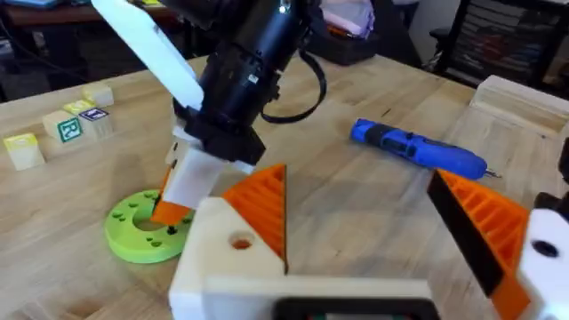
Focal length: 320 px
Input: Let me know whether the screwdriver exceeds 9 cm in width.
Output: Nope
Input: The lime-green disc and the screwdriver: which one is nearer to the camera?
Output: The lime-green disc
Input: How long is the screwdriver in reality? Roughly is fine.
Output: 25 cm
